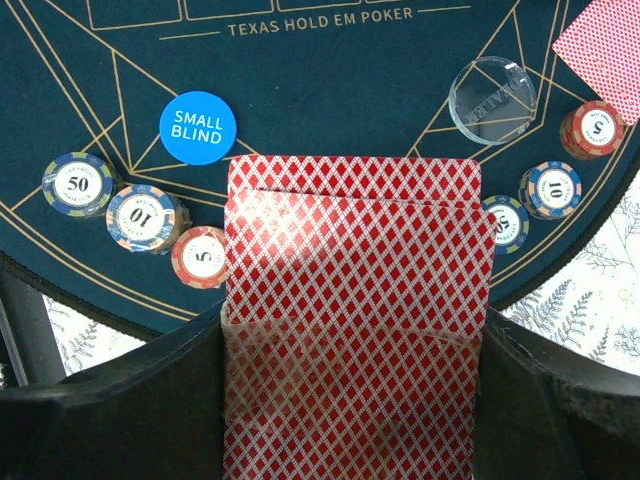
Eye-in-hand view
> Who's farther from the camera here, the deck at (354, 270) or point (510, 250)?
point (510, 250)
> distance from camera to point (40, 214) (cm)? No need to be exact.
29 cm
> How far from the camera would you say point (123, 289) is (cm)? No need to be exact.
30 cm
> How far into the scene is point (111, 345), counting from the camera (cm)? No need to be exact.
30 cm
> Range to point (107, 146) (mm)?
299 mm
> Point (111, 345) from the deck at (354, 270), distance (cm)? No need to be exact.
25 cm
